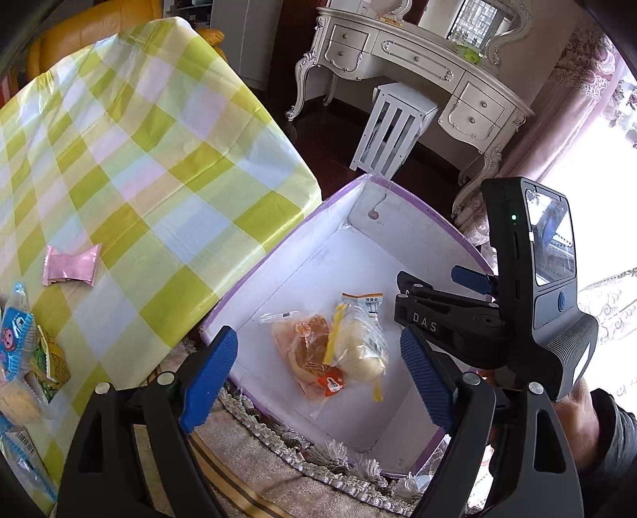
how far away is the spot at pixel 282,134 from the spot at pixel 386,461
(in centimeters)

Approximately 37.4 centimeters

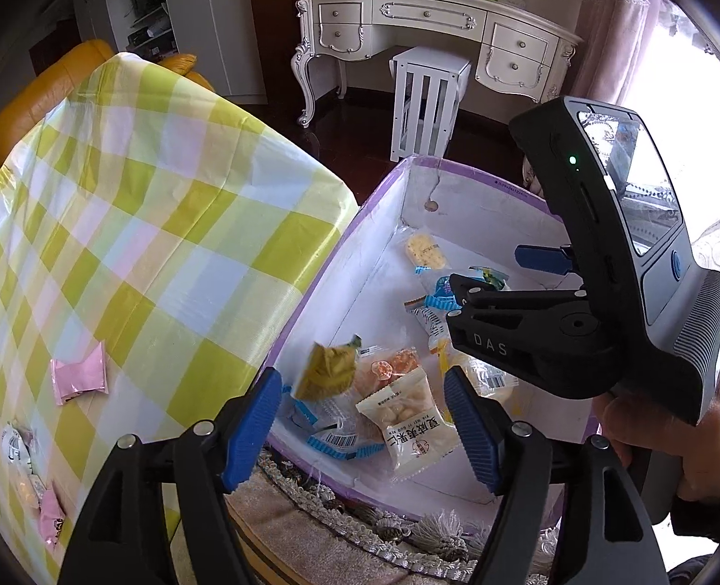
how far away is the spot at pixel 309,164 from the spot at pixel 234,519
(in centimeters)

Approximately 24.7 centimeters

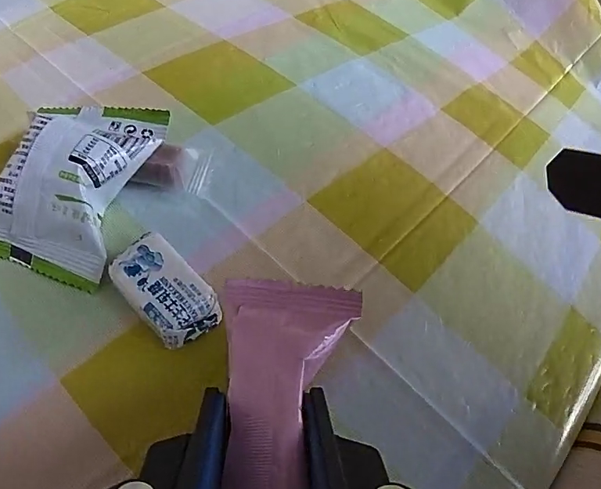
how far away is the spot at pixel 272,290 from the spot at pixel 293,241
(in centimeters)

Approximately 5.1 centimeters

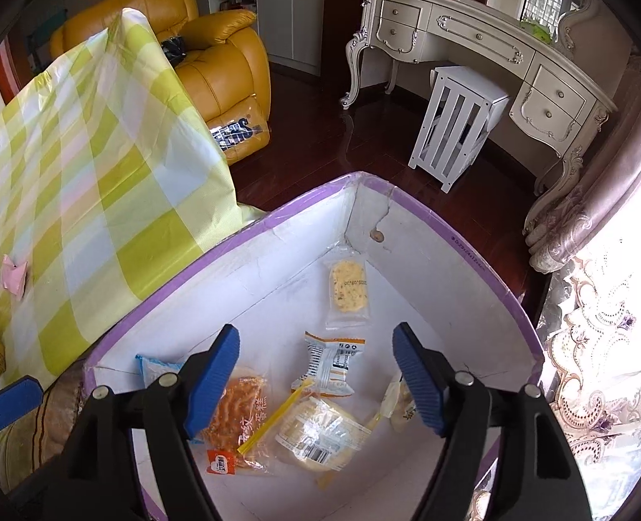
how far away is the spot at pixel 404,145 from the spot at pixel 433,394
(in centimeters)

Approximately 130.8 centimeters

